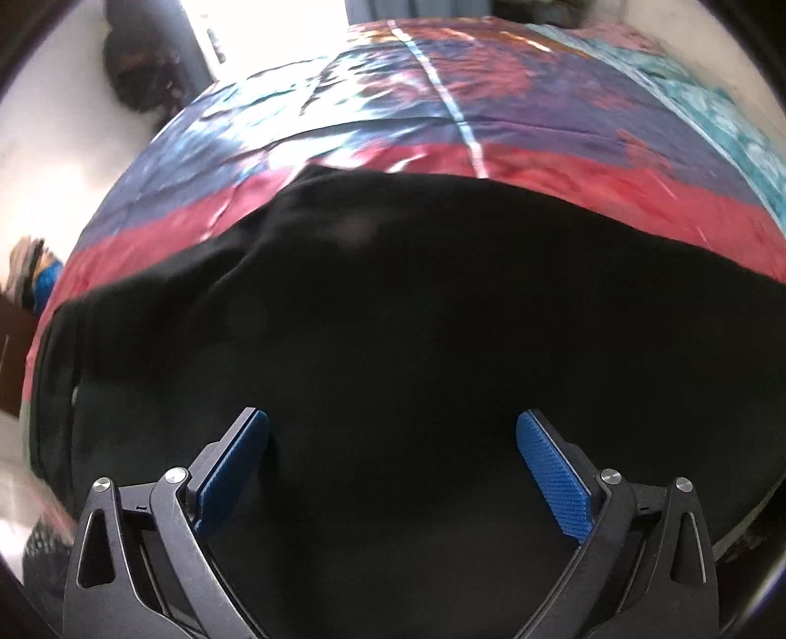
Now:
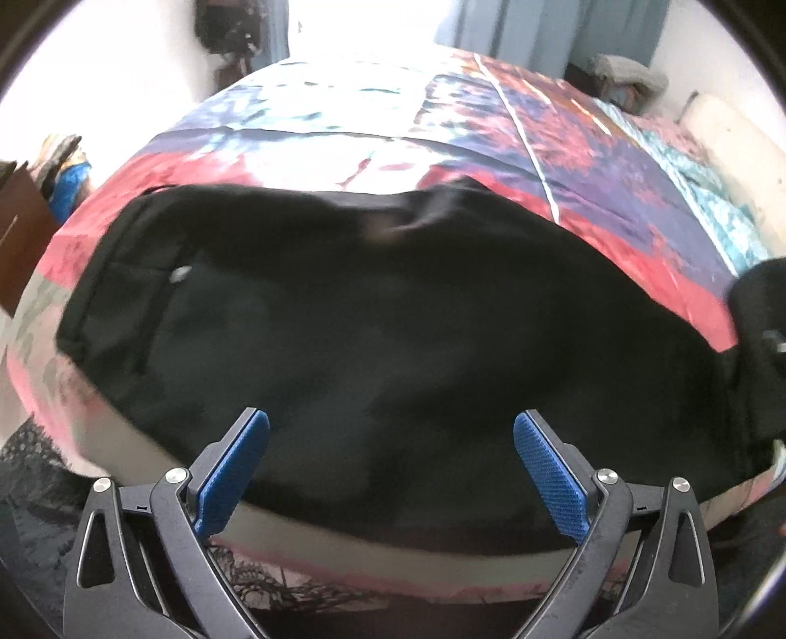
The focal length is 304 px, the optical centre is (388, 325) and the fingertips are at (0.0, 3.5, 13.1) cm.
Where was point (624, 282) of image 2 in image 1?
[597, 224]
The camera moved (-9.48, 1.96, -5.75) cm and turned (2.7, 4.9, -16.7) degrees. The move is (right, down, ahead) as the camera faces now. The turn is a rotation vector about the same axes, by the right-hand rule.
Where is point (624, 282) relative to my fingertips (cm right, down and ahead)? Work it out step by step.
Match in image 1: (597, 224)
Lens distortion: too large to triangulate
Estimated depth ≈ 20.2 cm
Right of the camera ≈ 20.3 cm
Down from the camera ≈ -3.7 cm
From the fingertips = (right, down, depth) − fingertips = (20.3, -3.7, 20.2) − (0.0, 3.5, 13.1) = (20.3, -7.2, 7.1) cm
Would closing now pinch that exact spot? no
